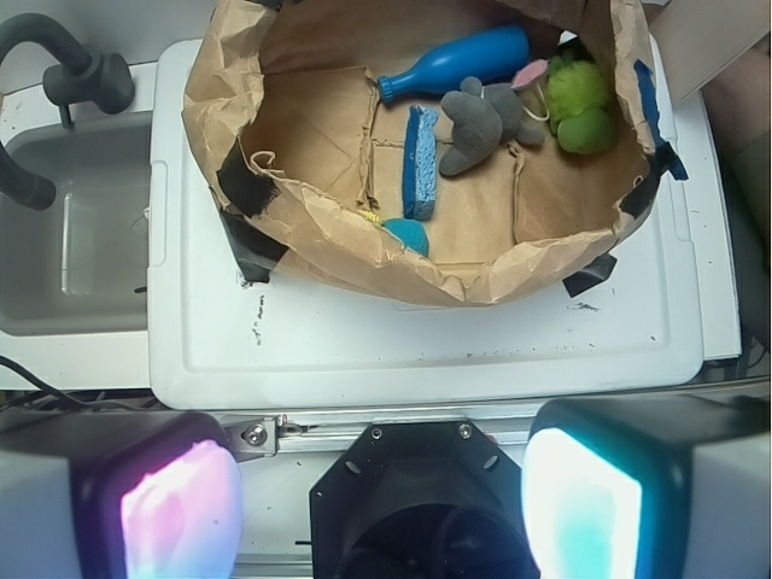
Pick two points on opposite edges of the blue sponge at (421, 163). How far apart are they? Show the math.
Real size ~ 2.3 cm
Opposite edges: (403, 163), (436, 164)
Apparent size = sqrt((436 - 403)**2 + (164 - 163)**2) = 33 px
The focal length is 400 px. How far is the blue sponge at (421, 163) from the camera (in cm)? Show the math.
Distance = focal length * real size / apparent size = 400 * 2.3 / 33 = 27.9 cm
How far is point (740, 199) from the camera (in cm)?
29.0
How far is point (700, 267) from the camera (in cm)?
27.9
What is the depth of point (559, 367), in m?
0.28
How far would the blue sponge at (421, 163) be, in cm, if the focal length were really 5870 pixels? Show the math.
Distance = focal length * real size / apparent size = 5870 * 2.3 / 33 = 409.1 cm
